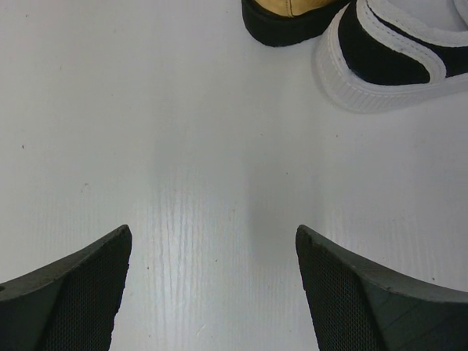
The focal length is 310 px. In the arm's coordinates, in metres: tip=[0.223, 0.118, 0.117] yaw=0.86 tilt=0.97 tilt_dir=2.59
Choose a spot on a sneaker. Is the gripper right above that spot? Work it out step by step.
Sneaker: pixel (385, 59)
Where the gripper would land: (242, 225)
Offset right in the picture: about 0.094 m
Offset up in the picture: about 0.098 m
Picture right, in the arm's axes = (cos(yaw), sin(yaw)) = (cos(0.86), sin(0.86)) = (0.652, 0.758)
Picture up, in the arm's axes = (-sin(yaw), cos(yaw)) = (-0.758, 0.652)
Move = offset right * picture right + offset up * picture up = 0.094 * (0.652, 0.758) + 0.098 * (-0.758, 0.652) = (-0.013, 0.135) m
Goal = tip + move = (0.223, 0.118) + (-0.013, 0.135) = (0.210, 0.253) m
Length of the move = sqrt((-0.013)^2 + 0.135^2) = 0.136 m
Lined up (within 0.02 m)? 0.136 >= 0.02, so no
